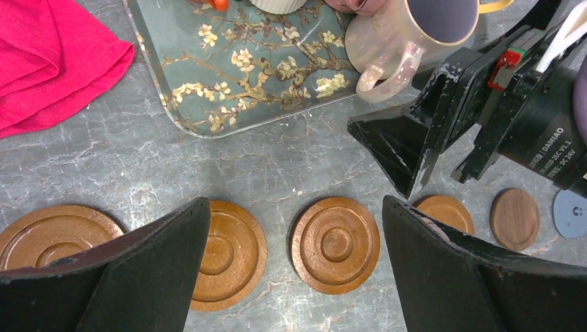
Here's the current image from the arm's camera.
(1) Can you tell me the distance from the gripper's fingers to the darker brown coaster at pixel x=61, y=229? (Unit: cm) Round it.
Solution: Measured at the fingertips, my distance to the darker brown coaster at pixel x=61, y=229 is 24 centimeters.
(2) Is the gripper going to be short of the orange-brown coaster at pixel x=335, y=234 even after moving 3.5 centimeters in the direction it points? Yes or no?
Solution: yes
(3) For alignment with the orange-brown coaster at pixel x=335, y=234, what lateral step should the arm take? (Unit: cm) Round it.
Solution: For the fingers to line up with the orange-brown coaster at pixel x=335, y=234, the hand should shift 4 centimeters right.
